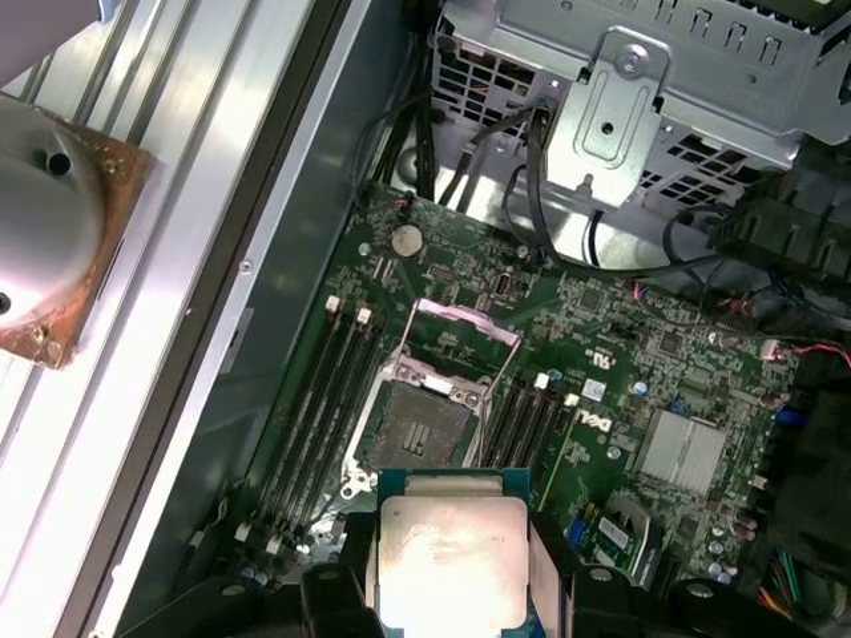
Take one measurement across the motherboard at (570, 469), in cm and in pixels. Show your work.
Actual span: about 31.0 cm
Edge pixels: (290, 366), (753, 536)
Span in pixels = sqrt((753 - 290)^2 + (536 - 366)^2) = 493 px
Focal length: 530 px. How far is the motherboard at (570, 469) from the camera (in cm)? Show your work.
Distance from the camera = focal length * actual span / span in pixels = 530 * 31.0 / 493 = 33.3 cm
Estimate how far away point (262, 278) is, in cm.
19.9
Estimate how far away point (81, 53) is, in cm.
36.1
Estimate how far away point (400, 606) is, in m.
0.15
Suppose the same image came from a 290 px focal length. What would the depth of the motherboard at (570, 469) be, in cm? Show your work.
Distance from the camera = focal length * actual span / span in pixels = 290 * 31.0 / 493 = 18.2 cm
